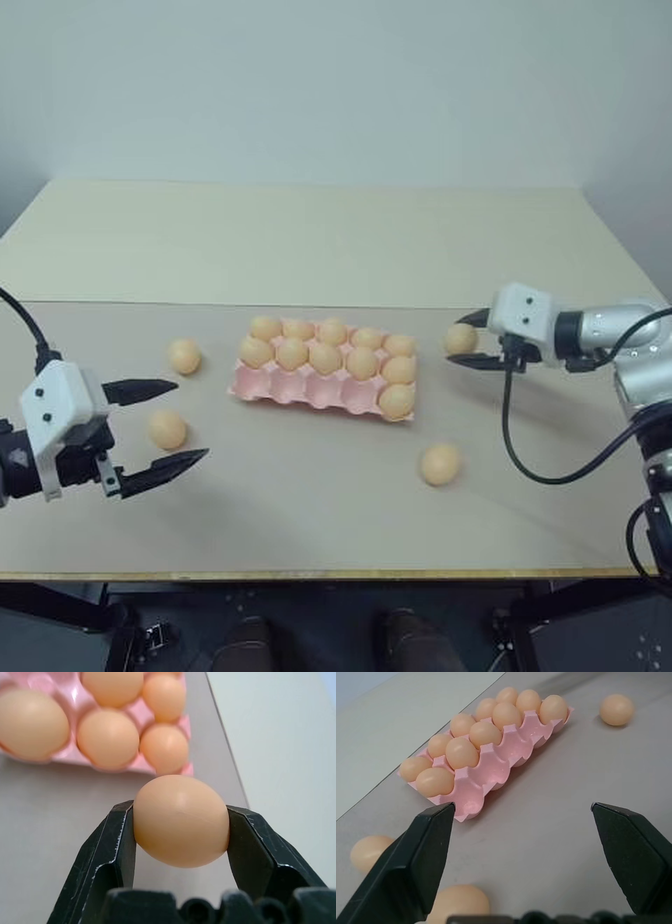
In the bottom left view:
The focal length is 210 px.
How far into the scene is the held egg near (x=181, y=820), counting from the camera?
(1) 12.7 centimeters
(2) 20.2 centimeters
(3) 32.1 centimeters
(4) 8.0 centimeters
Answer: 4
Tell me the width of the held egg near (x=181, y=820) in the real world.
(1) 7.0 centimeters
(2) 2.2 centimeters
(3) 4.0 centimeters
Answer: 3
